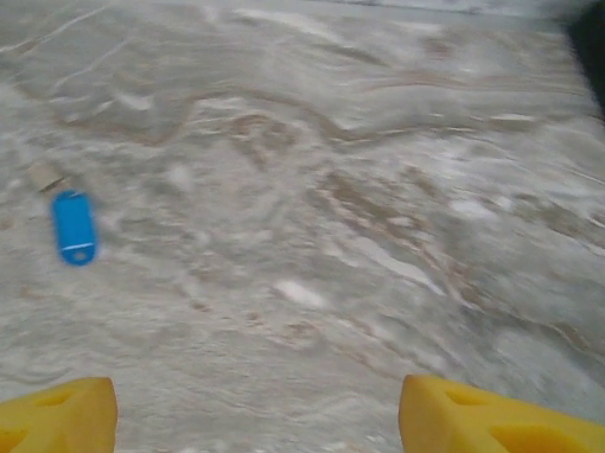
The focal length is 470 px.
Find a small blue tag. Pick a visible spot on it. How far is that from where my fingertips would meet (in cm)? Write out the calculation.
Where the fingertips would meet: pixel (256, 403), depth ~ 9.3 cm
Small blue tag: pixel (75, 227), depth ~ 27.9 cm
Ahead = object depth - fingertip depth = 27.9 - 9.3 = 18.6 cm
Right of the fingertips ~ -10.6 cm
Down from the fingertips ~ -3.6 cm
Distance = sqrt(ahead**2 + right**2 + down**2) = sqrt(18.6**2 + (-10.6)**2 + (-3.6)**2) = 21.7 cm
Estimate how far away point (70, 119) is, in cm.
31.8
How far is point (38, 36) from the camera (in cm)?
34.3
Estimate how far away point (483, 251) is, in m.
0.336
